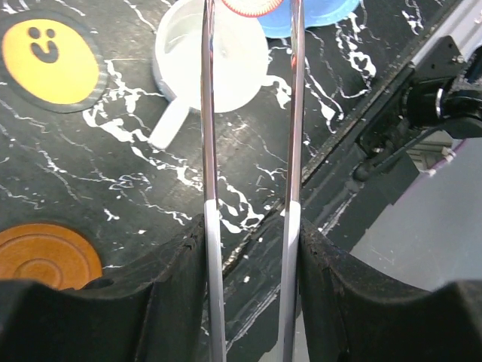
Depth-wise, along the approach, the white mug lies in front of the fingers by eighteen centimetres.
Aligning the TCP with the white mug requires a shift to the left.
